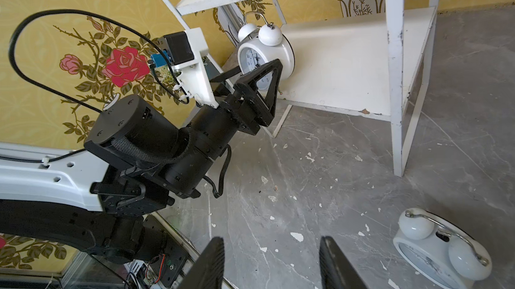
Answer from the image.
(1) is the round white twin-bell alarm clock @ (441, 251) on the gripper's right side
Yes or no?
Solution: yes
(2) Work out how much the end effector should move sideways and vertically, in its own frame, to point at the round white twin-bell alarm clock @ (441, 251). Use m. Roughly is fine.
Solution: right by 0.19 m; down by 0.13 m
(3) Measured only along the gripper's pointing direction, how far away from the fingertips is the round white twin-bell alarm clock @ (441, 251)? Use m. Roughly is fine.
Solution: ~0.09 m
